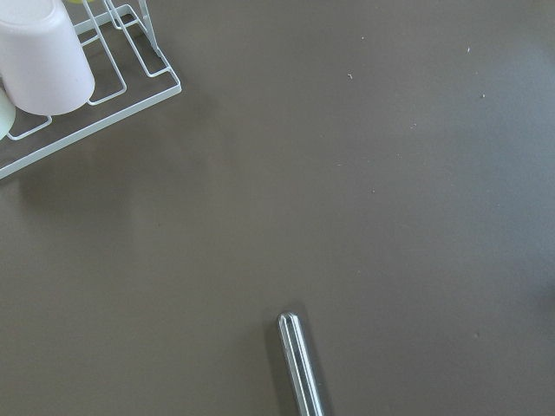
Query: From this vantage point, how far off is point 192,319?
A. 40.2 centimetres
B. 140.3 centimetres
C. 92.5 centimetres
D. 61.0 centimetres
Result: A
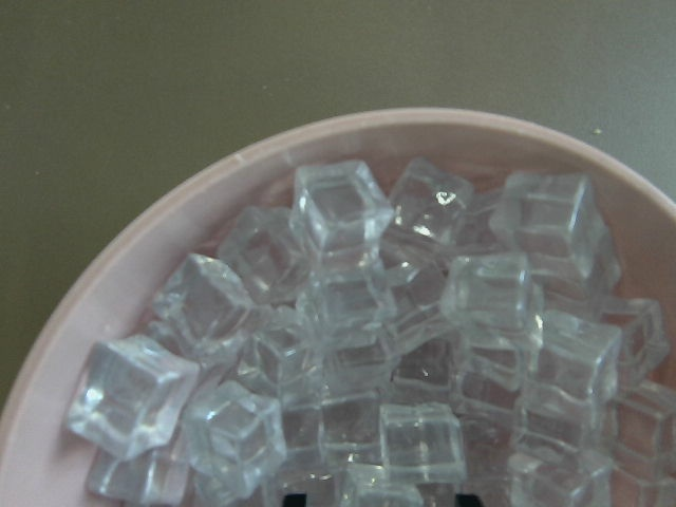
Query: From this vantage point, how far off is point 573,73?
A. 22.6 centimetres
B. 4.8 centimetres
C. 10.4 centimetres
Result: A
